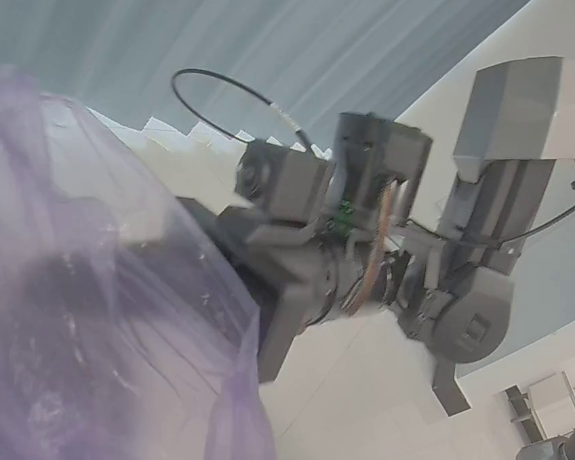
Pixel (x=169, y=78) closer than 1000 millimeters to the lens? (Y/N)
Y.
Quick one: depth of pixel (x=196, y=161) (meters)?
I'd estimate 1.019 meters.
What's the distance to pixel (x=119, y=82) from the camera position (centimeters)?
About 67.7 centimeters from the camera.
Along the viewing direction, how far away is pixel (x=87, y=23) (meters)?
The camera is 0.535 meters from pixel (x=87, y=23).
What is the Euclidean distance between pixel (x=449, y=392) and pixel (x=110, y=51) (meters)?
About 1.398 meters apart.
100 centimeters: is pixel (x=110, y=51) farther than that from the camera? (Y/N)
N.
